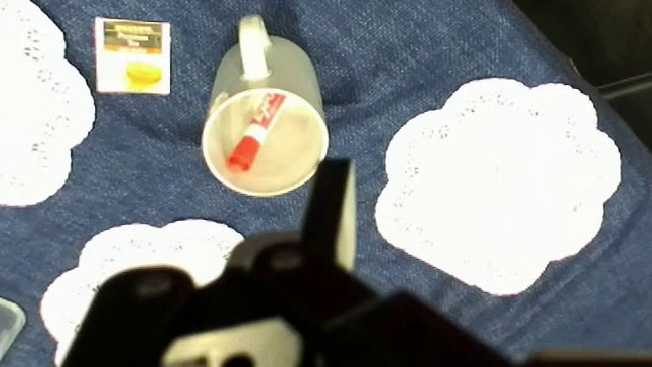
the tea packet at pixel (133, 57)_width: 59 millimetres.
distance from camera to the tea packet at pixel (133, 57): 613 millimetres.
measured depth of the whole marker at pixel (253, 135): 536 millimetres.
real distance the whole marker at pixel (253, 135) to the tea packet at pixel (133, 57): 153 millimetres.
